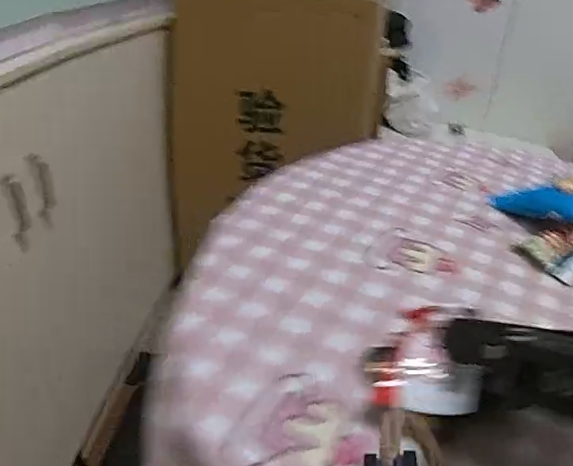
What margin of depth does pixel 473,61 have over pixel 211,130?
44.8 cm, approximately.
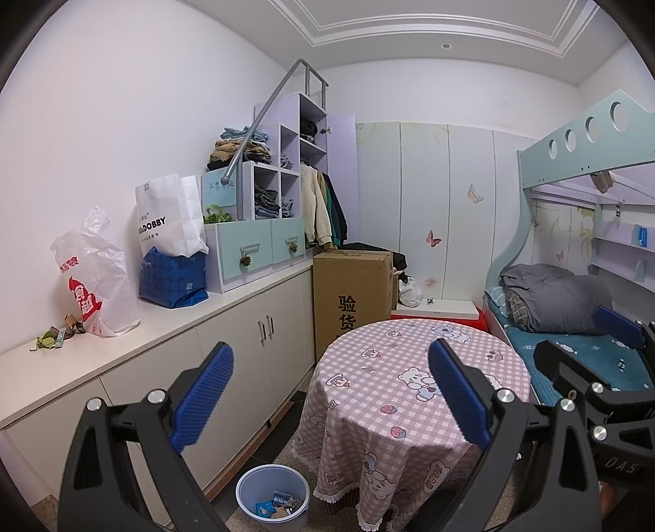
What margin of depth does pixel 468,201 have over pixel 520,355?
77.1 cm, approximately.
